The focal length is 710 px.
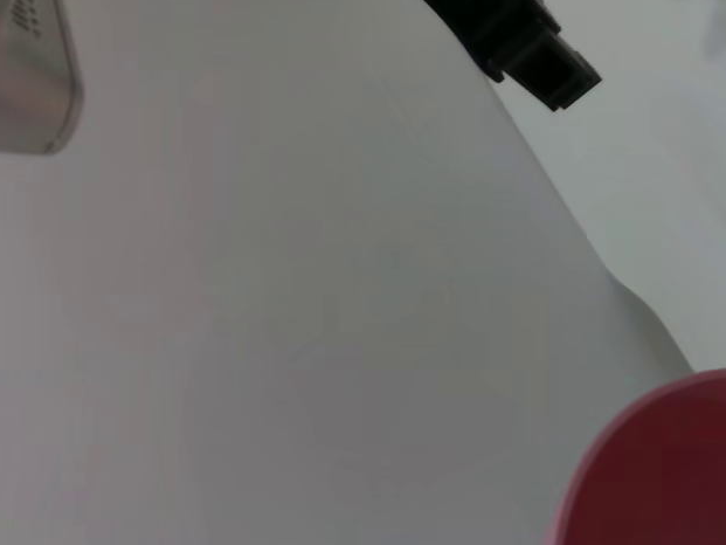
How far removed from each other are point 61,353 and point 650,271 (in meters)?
0.369

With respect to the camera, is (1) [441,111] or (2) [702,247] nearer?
(2) [702,247]

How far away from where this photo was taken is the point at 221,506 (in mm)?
432

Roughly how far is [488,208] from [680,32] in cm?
20.3

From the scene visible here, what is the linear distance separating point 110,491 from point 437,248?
0.878 ft

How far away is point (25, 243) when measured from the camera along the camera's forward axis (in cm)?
46.3

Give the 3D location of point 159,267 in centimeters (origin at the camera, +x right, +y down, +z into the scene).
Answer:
(-13.5, -0.3, 47.1)

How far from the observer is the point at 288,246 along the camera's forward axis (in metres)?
0.494

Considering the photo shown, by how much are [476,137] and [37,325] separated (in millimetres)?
340

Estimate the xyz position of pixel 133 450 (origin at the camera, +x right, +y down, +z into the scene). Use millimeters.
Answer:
(-140, 109, 435)

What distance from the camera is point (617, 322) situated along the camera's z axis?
1.666 ft

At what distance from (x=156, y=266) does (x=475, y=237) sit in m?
0.226

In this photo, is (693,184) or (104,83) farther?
(104,83)

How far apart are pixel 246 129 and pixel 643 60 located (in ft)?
0.878

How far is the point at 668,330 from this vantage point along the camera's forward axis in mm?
451

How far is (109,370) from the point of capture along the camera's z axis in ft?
1.467

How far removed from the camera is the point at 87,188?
18.91 inches

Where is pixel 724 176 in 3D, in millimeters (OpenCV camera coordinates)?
(179, -48, 359)

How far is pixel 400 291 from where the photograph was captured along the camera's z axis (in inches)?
19.57

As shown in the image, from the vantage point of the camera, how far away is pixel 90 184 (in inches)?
18.96
